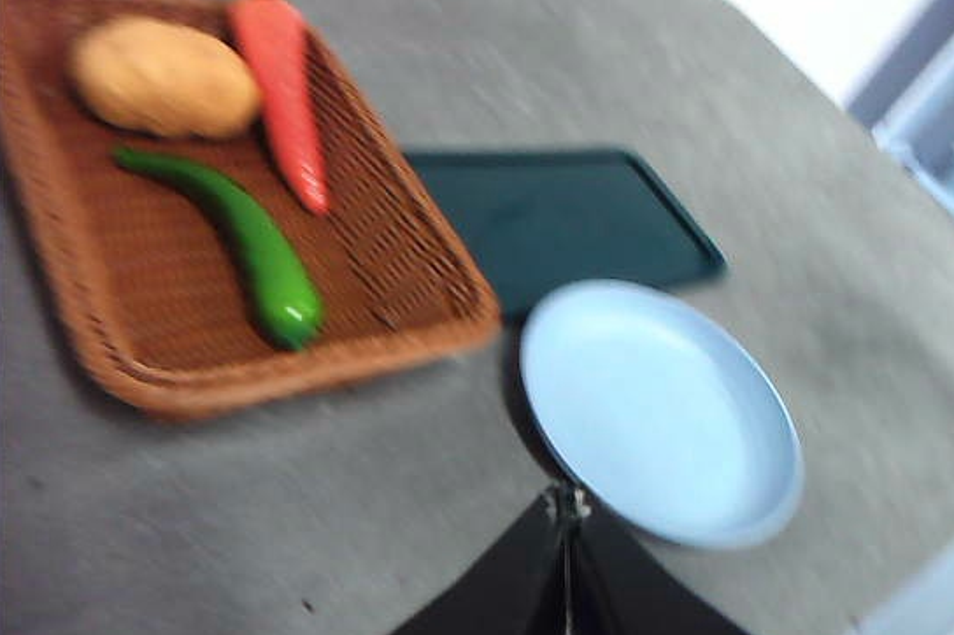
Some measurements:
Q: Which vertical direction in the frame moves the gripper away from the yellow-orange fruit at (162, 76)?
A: Down.
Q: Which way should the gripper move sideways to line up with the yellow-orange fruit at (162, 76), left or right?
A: Left.
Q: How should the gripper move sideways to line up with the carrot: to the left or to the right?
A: Left.
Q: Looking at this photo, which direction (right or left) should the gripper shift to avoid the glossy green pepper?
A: Right.
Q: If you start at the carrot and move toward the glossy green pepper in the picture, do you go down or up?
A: Down.
